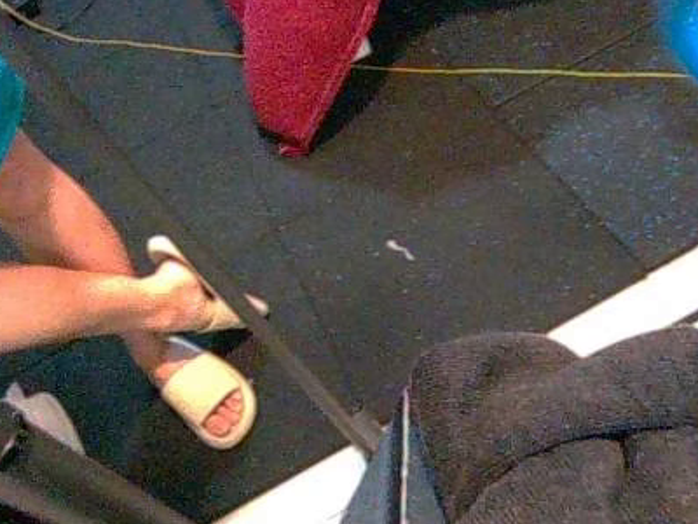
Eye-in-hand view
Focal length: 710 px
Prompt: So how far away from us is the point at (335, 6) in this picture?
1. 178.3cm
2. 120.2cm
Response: 2

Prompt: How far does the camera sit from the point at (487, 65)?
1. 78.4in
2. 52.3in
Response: 2

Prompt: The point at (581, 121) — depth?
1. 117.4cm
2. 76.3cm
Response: 1

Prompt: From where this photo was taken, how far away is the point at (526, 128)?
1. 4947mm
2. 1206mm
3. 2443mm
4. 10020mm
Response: 2

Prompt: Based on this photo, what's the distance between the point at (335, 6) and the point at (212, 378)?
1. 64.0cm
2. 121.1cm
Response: 1

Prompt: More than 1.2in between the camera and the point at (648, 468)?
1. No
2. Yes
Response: 2

